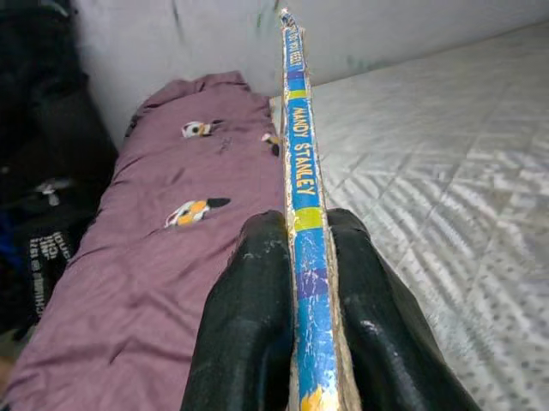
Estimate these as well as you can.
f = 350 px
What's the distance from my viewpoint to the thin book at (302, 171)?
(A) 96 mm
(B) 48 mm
A

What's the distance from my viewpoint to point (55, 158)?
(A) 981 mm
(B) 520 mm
A

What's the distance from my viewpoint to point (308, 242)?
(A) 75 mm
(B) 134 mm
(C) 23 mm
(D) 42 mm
A

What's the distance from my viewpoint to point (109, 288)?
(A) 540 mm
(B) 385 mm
A

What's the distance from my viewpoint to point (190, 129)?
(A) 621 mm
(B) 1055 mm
B

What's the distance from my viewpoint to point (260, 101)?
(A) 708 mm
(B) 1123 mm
B

